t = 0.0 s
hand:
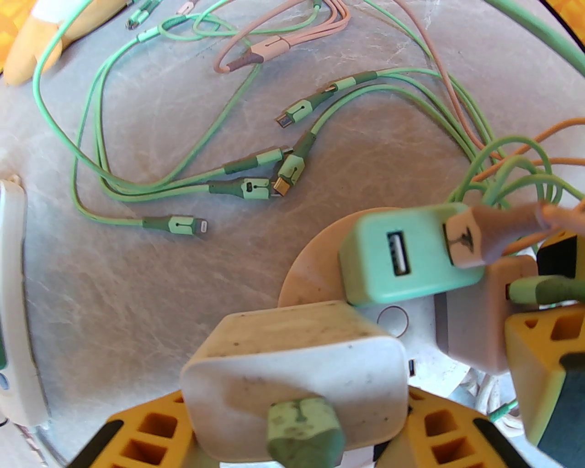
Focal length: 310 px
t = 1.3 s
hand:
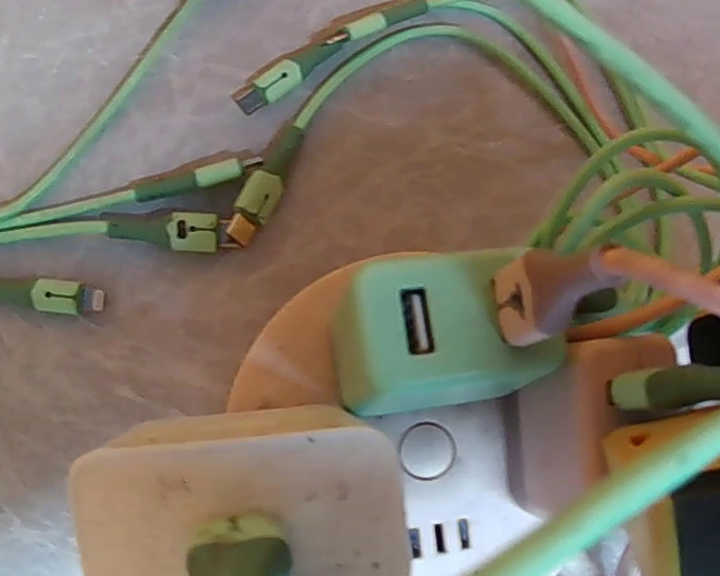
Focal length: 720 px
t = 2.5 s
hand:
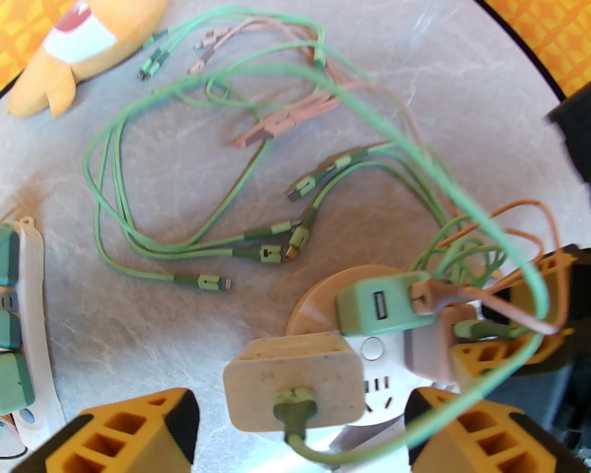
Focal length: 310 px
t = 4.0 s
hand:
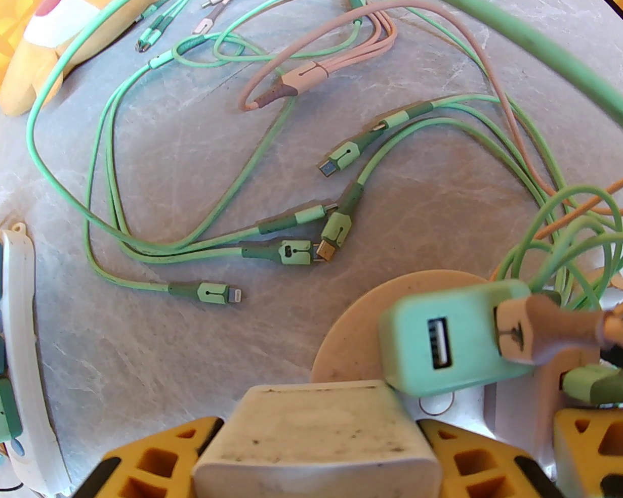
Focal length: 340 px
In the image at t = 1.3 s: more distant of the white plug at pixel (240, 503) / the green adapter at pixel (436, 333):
green adapter
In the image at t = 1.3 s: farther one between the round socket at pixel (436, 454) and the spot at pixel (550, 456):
round socket at pixel (436, 454)
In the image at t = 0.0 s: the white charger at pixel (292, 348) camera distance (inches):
2.5
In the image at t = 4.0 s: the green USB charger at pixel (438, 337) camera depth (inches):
2.9
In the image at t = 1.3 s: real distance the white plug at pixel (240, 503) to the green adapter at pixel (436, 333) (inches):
1.8
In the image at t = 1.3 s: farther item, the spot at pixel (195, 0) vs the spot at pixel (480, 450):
spot at pixel (195, 0)
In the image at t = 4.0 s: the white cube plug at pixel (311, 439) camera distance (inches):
2.6
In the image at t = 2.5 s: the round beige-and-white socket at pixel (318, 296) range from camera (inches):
7.5
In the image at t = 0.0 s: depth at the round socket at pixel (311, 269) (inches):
4.9
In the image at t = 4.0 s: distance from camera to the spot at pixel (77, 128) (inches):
7.5
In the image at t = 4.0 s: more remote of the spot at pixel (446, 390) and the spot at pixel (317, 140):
spot at pixel (317, 140)
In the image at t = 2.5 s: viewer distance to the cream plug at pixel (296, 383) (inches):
4.3
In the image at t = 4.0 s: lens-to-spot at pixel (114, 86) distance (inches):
7.6
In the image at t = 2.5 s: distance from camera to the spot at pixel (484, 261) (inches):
8.6
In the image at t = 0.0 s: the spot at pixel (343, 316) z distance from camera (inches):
3.5
